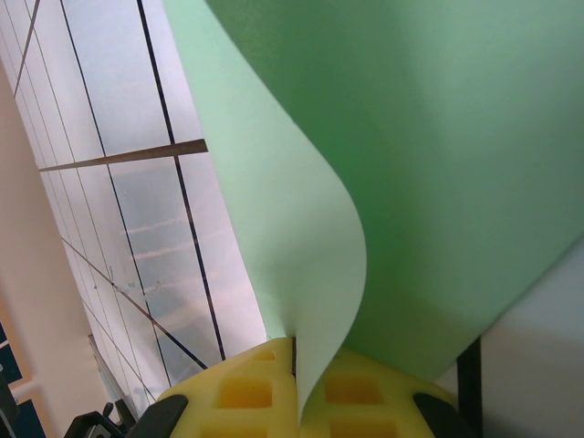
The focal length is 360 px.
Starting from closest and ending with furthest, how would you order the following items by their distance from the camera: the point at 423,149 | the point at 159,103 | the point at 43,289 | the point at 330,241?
1. the point at 423,149
2. the point at 330,241
3. the point at 159,103
4. the point at 43,289

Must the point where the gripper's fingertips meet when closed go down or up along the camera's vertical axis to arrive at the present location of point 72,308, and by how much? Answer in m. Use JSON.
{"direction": "down", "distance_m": 0.123}

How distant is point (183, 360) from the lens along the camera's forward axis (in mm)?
194

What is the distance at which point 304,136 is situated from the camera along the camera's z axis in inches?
2.85

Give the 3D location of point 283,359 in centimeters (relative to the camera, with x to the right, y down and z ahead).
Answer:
(-0.2, 2.9, 7.6)

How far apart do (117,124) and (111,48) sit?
0.03 m

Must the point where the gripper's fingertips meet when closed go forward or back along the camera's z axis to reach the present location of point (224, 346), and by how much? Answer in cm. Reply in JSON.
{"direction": "forward", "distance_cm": 4.8}

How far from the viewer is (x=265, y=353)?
7.9 cm

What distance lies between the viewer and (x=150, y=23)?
0.11m

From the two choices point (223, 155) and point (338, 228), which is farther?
point (223, 155)

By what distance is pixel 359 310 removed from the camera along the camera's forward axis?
0.07 meters

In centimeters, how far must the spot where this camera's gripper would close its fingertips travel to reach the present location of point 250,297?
2.7

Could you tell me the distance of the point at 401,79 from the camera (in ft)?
0.17

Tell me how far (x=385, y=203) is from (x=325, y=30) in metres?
0.03

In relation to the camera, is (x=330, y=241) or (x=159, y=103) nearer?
(x=330, y=241)

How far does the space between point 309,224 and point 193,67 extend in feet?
0.18

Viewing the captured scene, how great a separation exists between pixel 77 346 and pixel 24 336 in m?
0.09

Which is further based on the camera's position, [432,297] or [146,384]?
[146,384]

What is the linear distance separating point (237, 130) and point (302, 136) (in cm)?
2.3

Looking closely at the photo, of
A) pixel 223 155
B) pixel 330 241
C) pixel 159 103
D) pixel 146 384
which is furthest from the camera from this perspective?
pixel 146 384

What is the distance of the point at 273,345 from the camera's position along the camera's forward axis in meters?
0.08

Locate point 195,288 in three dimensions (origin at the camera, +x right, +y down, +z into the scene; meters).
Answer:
(-0.039, 0.027, 0.148)

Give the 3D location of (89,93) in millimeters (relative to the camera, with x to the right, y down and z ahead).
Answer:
(-106, -68, 188)

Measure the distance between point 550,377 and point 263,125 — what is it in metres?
0.07

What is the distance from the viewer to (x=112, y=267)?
0.910ft

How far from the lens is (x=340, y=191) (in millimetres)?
69

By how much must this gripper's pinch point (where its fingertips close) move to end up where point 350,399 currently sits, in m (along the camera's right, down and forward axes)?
(0.010, 0.000, -0.022)
